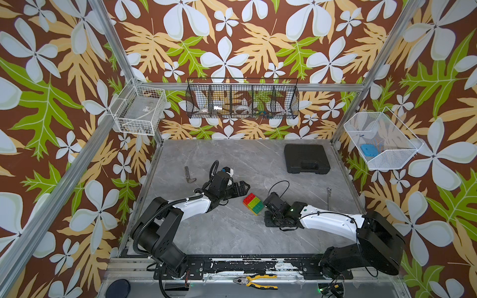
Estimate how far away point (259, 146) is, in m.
1.207
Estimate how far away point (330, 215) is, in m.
0.531
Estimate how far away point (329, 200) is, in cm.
95.3
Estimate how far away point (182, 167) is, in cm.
109.3
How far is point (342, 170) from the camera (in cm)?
112.1
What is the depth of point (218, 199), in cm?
70.9
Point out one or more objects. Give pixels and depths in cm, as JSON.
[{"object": "blue object in basket", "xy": [369, 150], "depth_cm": 81.8}, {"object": "grey metal tool", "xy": [189, 180], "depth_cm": 102.6}, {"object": "black plastic tool case", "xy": [315, 160], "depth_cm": 104.8}, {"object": "black mounting rail", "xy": [299, 266], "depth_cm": 77.0}]
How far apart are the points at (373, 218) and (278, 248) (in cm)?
46.1
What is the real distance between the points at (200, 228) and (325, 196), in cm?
67.4
